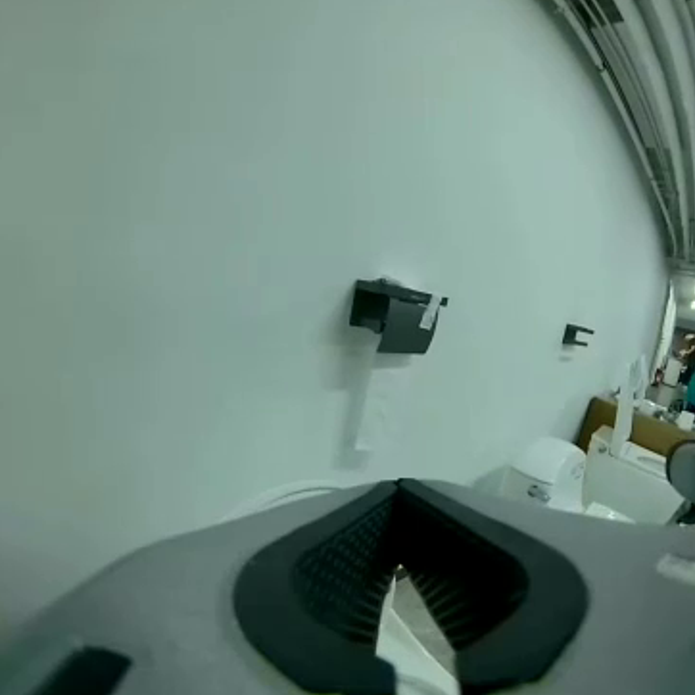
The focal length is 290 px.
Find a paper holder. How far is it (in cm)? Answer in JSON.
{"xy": [394, 317], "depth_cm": 55.5}
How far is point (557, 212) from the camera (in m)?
1.002
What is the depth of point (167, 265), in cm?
40.8
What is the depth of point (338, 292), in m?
0.591
